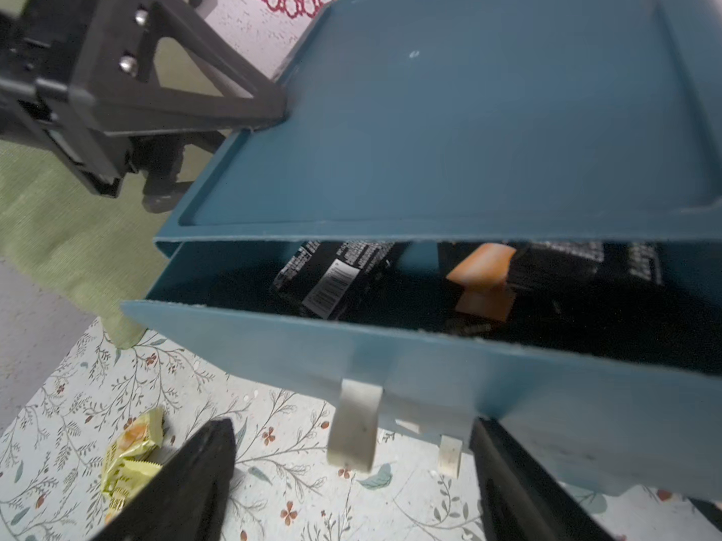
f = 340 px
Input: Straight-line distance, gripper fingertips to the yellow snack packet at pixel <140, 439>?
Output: roughly 35.8cm
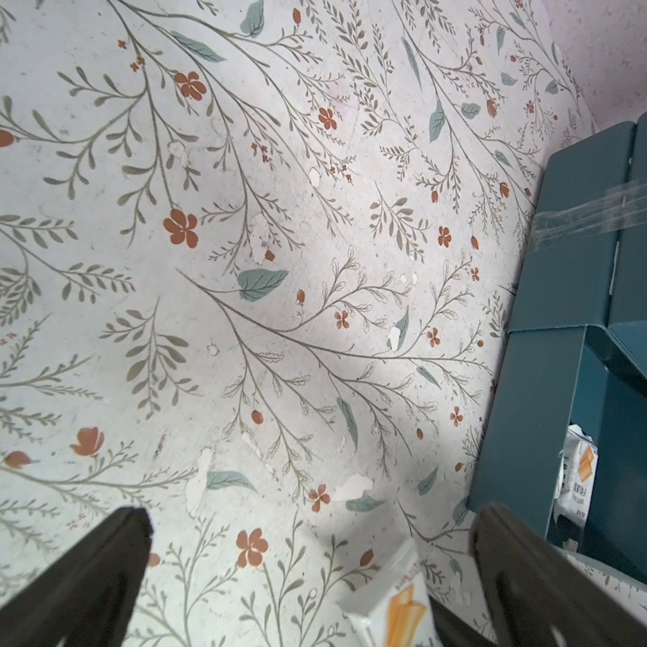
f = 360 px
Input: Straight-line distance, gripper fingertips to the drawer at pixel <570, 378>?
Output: roughly 24.2cm
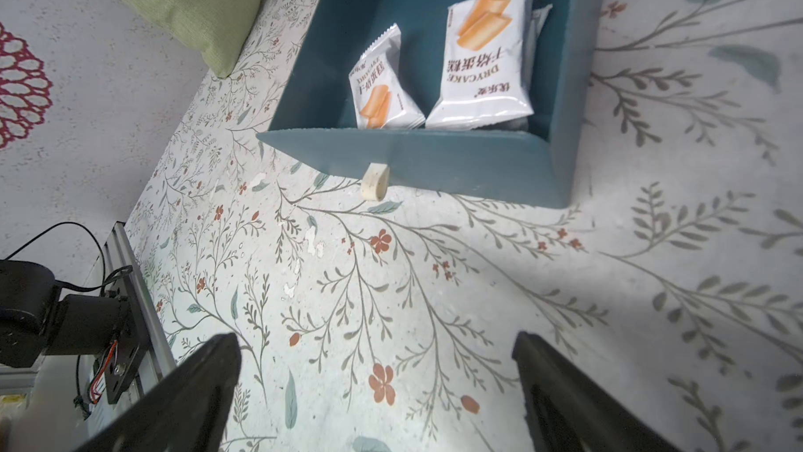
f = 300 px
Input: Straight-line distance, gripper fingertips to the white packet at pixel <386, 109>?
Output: roughly 15.0cm
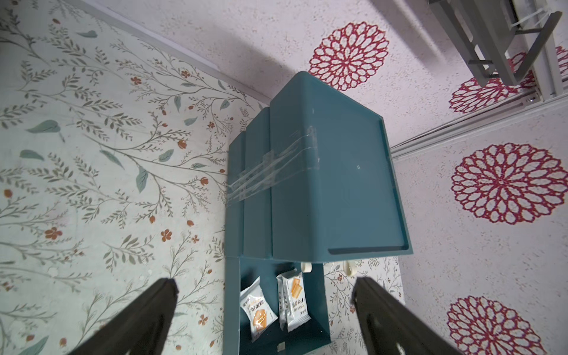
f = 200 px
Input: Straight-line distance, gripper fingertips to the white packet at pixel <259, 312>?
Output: roughly 29.7cm
